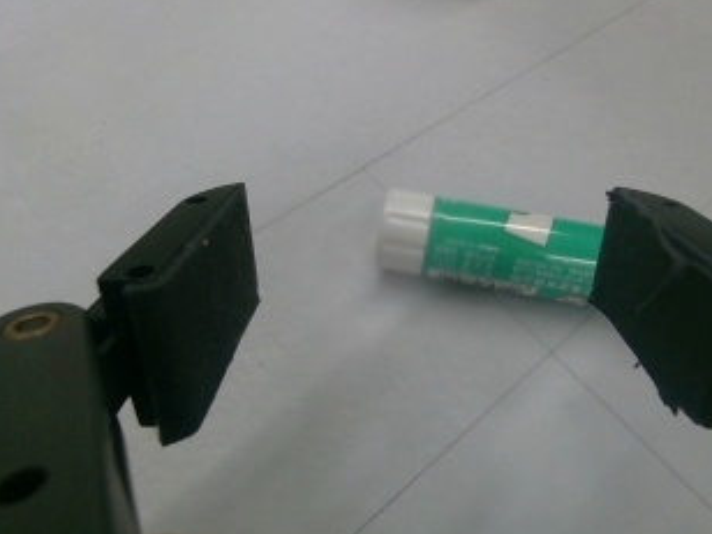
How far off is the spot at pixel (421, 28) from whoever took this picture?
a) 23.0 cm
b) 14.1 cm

a

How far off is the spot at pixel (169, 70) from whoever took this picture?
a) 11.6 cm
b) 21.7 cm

b

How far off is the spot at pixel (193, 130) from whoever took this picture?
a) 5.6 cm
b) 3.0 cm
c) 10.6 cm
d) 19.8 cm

d

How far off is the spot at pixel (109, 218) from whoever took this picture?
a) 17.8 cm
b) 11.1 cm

a

